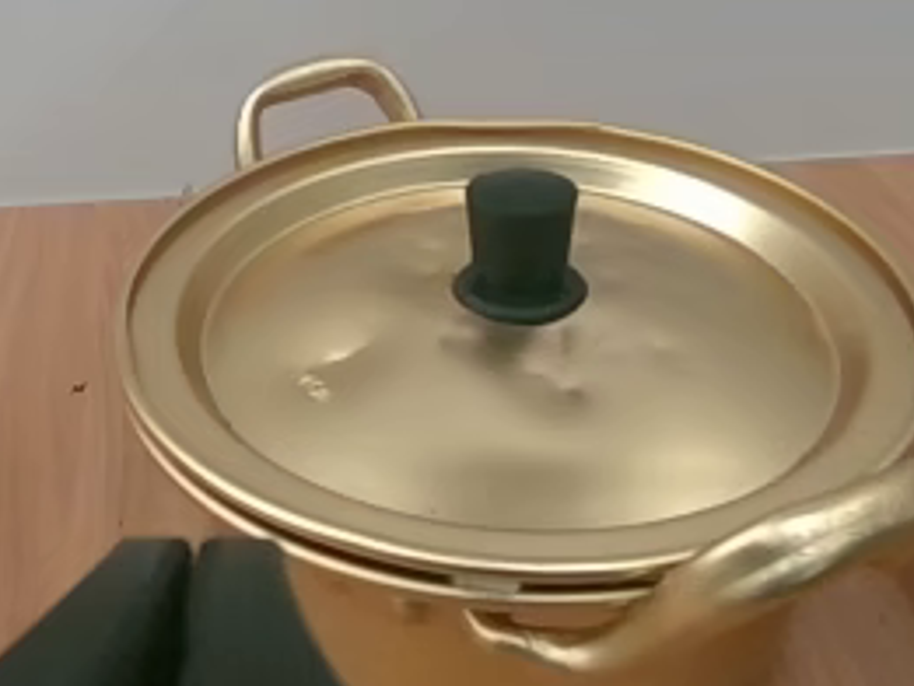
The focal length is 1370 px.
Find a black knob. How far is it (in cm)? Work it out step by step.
Location: (520, 246)
Opposite edges: (520, 169), (520, 323)
Size in the image = 323 − 169 = 154 px
Real size ≈ 3.2 cm
Depth = focal length × real size ÷ size in the image = 1370 × 3.2 ÷ 154 = 28.5 cm
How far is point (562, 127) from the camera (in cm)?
35.6
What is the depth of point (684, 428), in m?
0.252
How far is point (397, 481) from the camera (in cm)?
24.7
